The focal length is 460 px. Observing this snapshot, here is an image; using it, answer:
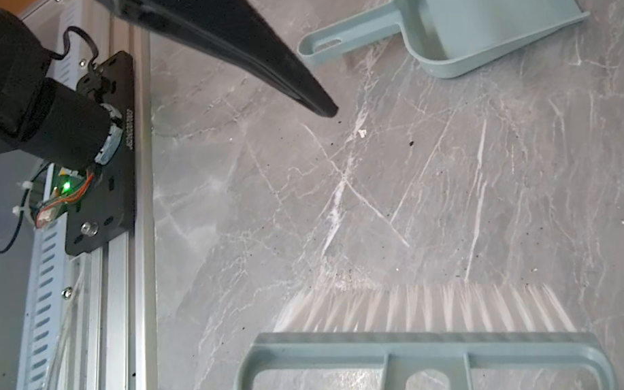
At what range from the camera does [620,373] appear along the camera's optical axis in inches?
7.57

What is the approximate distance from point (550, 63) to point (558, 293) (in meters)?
0.137

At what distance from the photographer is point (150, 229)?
0.427m

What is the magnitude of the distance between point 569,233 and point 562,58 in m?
0.108

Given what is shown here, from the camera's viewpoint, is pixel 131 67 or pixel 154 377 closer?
pixel 154 377

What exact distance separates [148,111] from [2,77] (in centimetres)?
11.0

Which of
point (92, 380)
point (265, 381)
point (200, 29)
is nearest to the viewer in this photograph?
point (200, 29)

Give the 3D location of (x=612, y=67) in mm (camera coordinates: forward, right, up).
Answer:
(240, 179, 73)

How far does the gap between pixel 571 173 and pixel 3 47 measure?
415 mm

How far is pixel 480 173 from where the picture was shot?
0.268m

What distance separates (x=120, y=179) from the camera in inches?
18.09

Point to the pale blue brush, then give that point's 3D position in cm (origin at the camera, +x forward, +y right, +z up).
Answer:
(422, 359), at (12.1, 3.0, -4.2)

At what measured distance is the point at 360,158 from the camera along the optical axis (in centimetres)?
32.6

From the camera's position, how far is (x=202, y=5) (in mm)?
144

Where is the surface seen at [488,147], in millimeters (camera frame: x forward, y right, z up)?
(271, 111, 28)

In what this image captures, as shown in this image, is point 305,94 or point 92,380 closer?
point 305,94

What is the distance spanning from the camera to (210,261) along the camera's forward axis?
14.75 inches

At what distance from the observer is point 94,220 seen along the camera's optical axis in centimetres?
46.0
